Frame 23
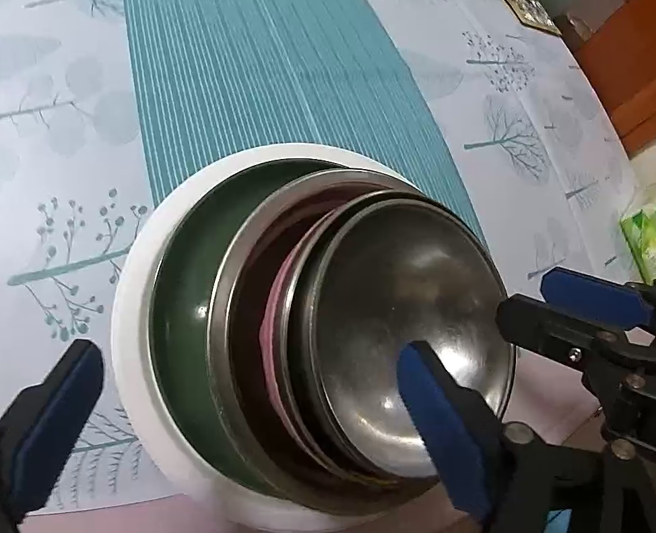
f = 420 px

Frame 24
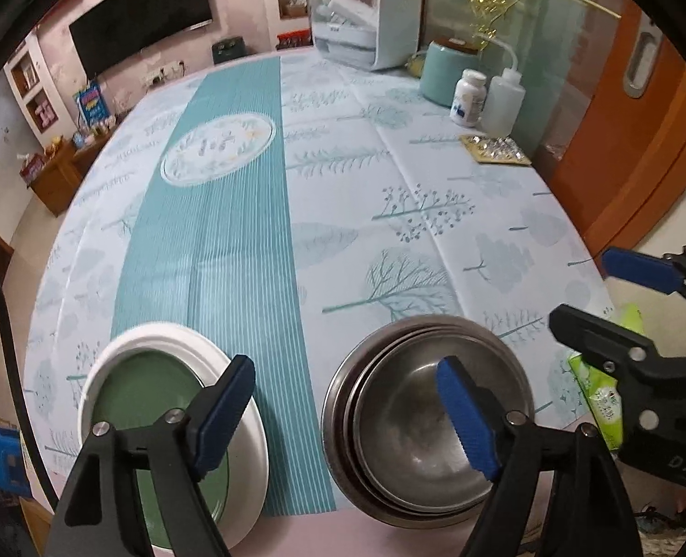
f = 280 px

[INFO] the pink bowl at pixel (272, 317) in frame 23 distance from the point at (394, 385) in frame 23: 2.1 in
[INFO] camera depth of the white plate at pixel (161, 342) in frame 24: 8.6 in
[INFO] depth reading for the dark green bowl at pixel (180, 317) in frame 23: 7.6 in
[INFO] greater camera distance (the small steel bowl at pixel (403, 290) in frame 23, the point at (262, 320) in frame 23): the small steel bowl at pixel (403, 290) in frame 23
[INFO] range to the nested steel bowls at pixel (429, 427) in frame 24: 6.0 in
